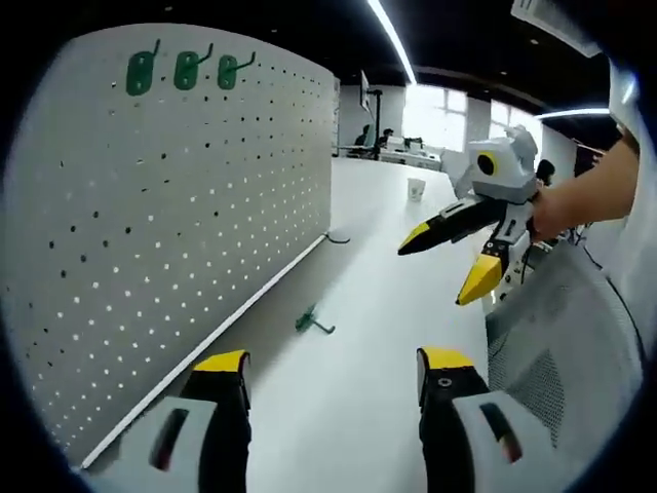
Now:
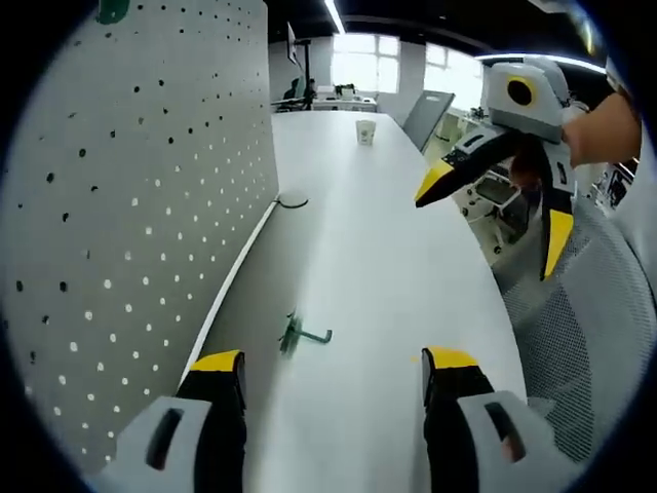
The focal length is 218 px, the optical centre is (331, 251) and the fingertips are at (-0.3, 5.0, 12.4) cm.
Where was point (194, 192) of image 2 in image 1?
[254, 219]
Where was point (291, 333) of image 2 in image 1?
[307, 319]
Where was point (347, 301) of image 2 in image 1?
[355, 311]
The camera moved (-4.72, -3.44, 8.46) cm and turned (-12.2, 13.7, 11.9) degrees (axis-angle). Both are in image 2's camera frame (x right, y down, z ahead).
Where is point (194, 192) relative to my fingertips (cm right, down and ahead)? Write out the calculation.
Match in image 1: (254, 219)
Lens distortion: too large to triangulate
Depth ~ 16.4 cm
Right of the camera ~ -12.5 cm
Down from the camera ~ -5.4 cm
From the fingertips = (right, down, depth) - fingertips = (-12.5, -5.4, 16.4) - (-0.3, 5.0, 12.4) = (-12.2, -10.4, 4.0) cm
Would the fingertips close on that exact spot? no
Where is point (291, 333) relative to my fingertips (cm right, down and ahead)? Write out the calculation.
Match in image 1: (307, 319)
Lens distortion: small
Without the rotation = (307, 319) rotated by (12.2, -13.7, -11.9) degrees = (265, 282)
Parallax in y = 282 - 333 = -51 px
Pixels from centre = 282 - 251 = 31 px
Depth = (focal length * move down - pixels from centre * move ahead) / parallax = (218 * (-3.44) - 31 * 8.46) / (-51) = (-749.92 - 262.26) / (-51) = -1012.18 / (-51) = 19.8 cm
Right of the camera ~ -3.9 cm
Down from the camera ~ 7.9 cm
From the fingertips = (right, down, depth) - fingertips = (-3.9, 7.9, 19.8) - (-0.3, 5.0, 12.4) = (-3.6, 2.9, 7.4) cm
Would the fingertips close on that exact spot? no
